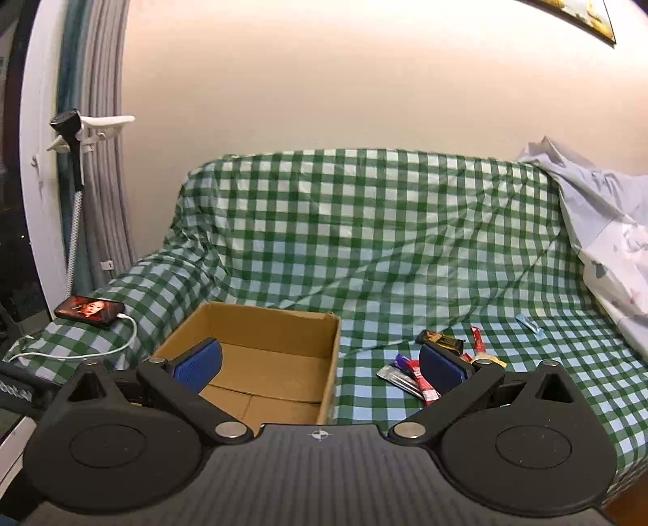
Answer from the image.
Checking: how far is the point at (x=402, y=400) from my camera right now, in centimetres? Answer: 51.1
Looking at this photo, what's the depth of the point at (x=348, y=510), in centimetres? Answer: 3.6
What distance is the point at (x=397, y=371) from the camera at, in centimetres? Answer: 58.4
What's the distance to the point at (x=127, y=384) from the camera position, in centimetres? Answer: 7.5
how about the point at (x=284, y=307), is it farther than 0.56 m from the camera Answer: yes
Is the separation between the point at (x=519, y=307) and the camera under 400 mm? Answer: no
